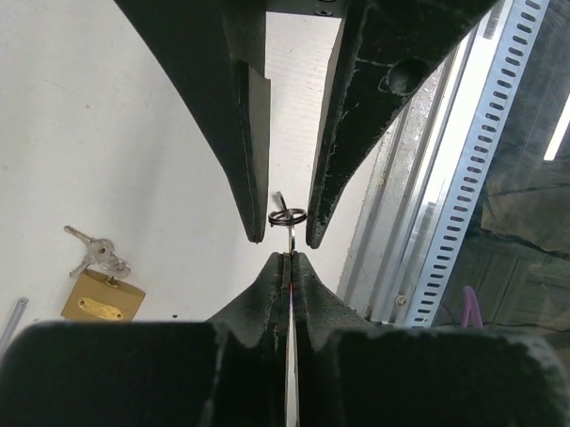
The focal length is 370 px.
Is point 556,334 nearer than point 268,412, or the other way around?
point 268,412

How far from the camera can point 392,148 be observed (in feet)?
1.164

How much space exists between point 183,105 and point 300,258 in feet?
0.722

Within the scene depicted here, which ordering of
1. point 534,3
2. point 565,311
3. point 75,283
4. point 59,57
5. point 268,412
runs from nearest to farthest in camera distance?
1. point 268,412
2. point 59,57
3. point 75,283
4. point 534,3
5. point 565,311

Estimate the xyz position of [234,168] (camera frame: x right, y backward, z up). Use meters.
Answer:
(-0.014, -0.102, 0.012)

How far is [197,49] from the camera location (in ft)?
0.233

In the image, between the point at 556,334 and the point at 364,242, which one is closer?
the point at 364,242

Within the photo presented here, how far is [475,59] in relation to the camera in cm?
34.8

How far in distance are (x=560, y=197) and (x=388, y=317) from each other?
250mm

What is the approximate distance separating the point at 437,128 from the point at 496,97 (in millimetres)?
69

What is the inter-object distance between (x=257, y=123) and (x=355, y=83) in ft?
0.112

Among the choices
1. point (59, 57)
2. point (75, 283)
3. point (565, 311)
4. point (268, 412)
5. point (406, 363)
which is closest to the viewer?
point (406, 363)

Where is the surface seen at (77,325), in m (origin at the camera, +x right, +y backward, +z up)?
(-0.019, -0.034, -0.011)

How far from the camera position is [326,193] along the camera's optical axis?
0.352ft

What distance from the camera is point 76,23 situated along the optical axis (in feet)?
0.910

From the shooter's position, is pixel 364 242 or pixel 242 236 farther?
pixel 364 242

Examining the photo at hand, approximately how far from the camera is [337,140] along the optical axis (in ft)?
0.295

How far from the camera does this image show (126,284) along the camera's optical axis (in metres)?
0.332

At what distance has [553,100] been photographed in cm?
37.5

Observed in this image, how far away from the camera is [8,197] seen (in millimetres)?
299

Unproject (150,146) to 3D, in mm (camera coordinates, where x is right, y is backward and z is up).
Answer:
(-112, -310, 56)

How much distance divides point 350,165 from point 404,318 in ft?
1.176

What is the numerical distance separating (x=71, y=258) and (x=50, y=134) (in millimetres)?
105
